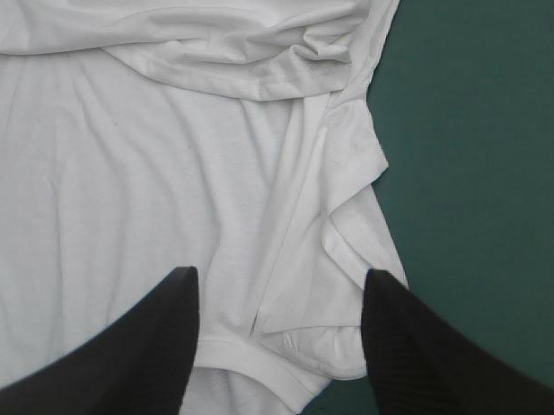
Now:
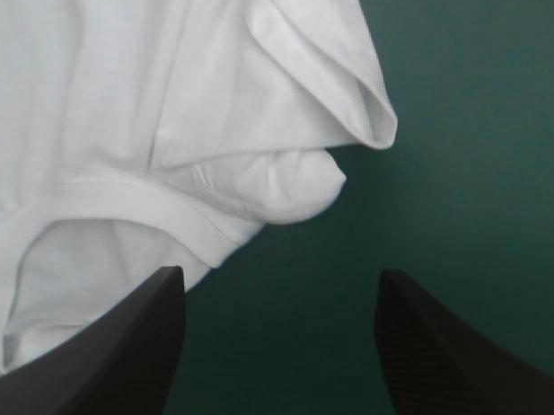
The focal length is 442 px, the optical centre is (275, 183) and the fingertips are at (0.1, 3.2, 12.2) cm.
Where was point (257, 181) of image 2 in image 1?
[327, 347]
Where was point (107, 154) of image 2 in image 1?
[227, 321]
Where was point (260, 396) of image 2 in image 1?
out of view
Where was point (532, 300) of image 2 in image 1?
out of view
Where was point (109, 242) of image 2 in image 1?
[225, 387]
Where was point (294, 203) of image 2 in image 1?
[351, 364]
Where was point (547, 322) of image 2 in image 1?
out of view
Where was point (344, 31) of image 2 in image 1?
[380, 250]
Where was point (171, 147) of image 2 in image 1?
[269, 320]
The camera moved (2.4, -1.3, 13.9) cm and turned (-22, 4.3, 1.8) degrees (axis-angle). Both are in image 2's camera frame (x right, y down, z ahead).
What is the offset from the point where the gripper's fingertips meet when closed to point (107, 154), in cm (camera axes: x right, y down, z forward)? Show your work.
In image 1: (227, 321)
Lens distortion: small
With the camera's turn undone = (227, 321) rotated by (22, -4.3, -1.8) degrees = (197, 149)
Disparity in x = 197 - 107 = 90 px
Pixels from centre = 197 - 275 = -78 px
Depth = (focal length * move right - pixels from centre * move ahead) / disparity = (442 * 2.4 - (-78) * 13.9) / 90 = (1060.8 - (-1084.2)) / 90 = 2145 / 90 = 23.8 cm
Right of the camera = (x - centre x) * depth / focal length = (107 - 275) * 23.8 / 442 = -9.0 cm
Down from the camera = (y - centre y) * depth / focal length = (154 - 183) * 23.8 / 442 = -1.6 cm
Offset = (right, down, depth) - fingertips = (-9.0, -1.6, 23.8) - (0.1, 3.2, 12.2) = (-9.1, -4.8, 11.6) cm
Is that point where the fingertips would close? no
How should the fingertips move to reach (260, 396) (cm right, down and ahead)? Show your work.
In image 1: out of view, so can't triangulate
Depth ≈ 26.2 cm
Right of the camera = (x - centre x) * depth / focal length = (260 - 275) * 26.2 / 442 = -0.9 cm
Down from the camera = (y - centre y) * depth / focal length = (396 - 183) * 26.2 / 442 = 12.6 cm
Offset = (right, down, depth) - fingertips = (-0.9, 12.6, 26.2) - (0.1, 3.2, 12.2) = (-1.0, 9.4, 14.0) cm
Is that point where the fingertips would close? no
